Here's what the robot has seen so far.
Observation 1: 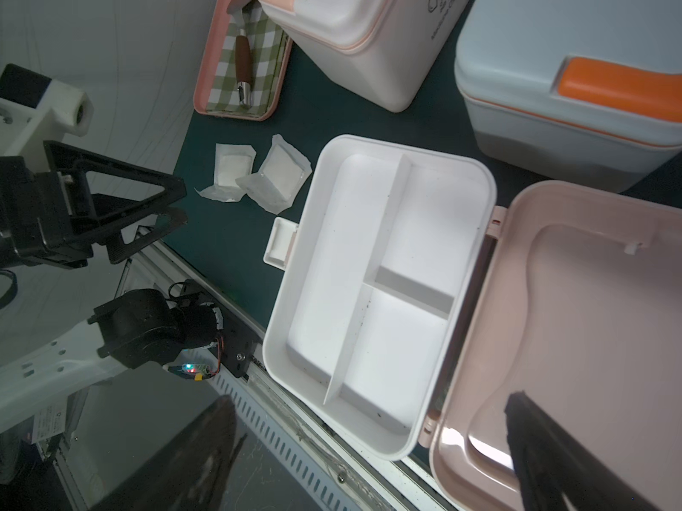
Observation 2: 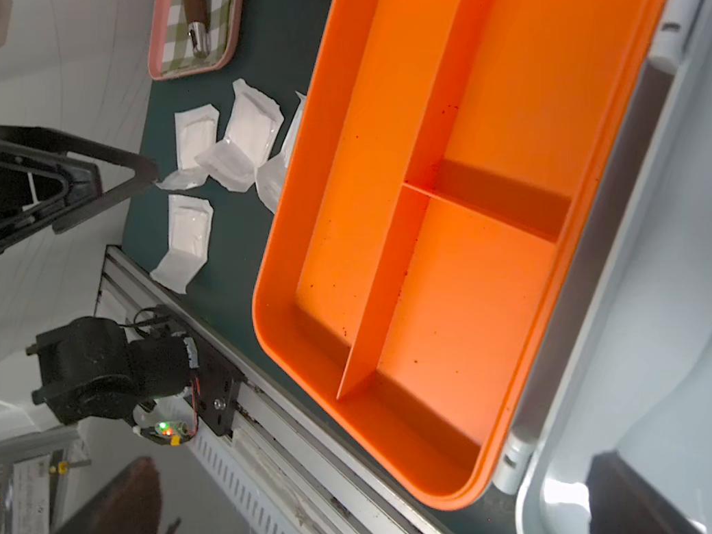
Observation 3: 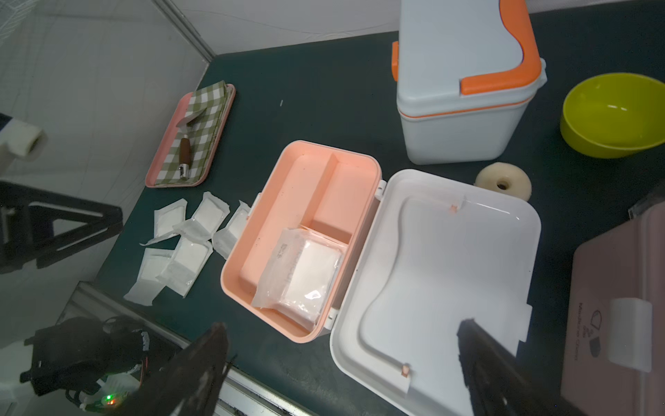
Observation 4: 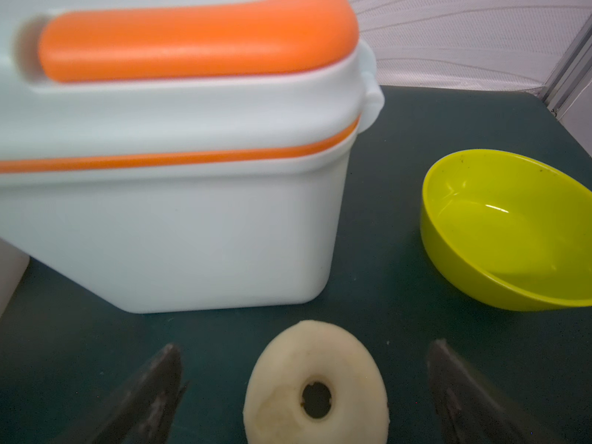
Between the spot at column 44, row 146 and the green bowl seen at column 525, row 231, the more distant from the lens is the green bowl seen at column 525, row 231.
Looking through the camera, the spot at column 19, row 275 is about 19.9 centimeters away.
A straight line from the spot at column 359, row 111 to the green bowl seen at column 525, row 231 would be 20.9 centimeters long.
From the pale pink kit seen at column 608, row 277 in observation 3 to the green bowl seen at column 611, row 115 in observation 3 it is 26.0 centimeters.
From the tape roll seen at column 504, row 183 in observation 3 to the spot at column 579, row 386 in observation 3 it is 22.4 centimeters.
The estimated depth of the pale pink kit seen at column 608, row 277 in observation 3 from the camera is 21.4 centimeters.
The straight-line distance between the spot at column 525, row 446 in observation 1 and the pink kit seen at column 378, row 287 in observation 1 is 17.1 centimeters.
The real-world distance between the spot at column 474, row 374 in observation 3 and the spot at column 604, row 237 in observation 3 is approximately 27.2 centimeters.
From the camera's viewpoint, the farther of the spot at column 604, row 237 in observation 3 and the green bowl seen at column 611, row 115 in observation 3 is the green bowl seen at column 611, row 115 in observation 3.
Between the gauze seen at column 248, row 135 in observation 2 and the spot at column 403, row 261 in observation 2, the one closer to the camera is the spot at column 403, row 261 in observation 2.
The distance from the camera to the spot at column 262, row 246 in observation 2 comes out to 48.9 centimeters.
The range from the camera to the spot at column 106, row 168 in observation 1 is 20.3 centimeters.
